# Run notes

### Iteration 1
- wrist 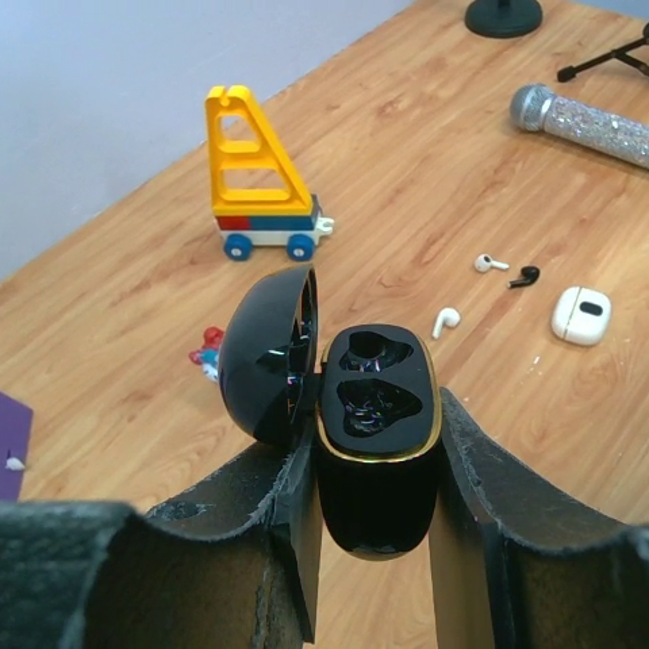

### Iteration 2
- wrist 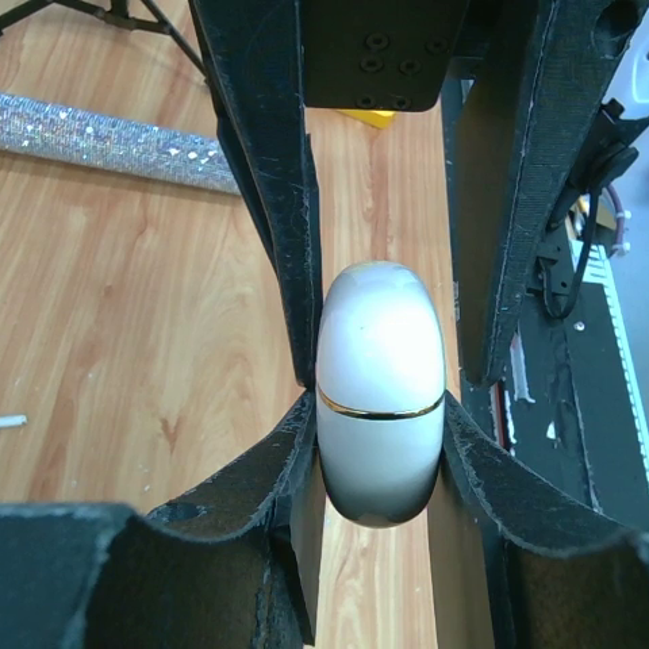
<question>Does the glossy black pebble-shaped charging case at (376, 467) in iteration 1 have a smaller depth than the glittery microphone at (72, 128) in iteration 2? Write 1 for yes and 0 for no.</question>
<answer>1</answer>
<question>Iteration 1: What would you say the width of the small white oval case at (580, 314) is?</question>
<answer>0.043 metres</answer>
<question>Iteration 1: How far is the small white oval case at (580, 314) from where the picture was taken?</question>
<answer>0.484 metres</answer>
